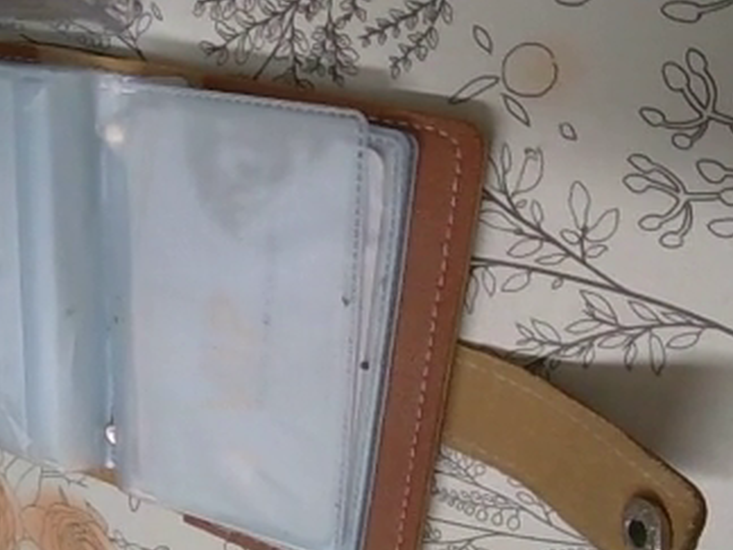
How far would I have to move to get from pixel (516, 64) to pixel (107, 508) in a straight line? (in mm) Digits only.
152
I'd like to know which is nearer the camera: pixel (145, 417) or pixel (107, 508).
pixel (145, 417)
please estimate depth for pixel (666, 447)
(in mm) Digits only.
157
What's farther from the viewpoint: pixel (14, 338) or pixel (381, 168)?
pixel (14, 338)
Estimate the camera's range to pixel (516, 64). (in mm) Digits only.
150
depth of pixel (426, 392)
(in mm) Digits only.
167
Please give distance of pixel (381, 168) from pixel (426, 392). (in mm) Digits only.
43
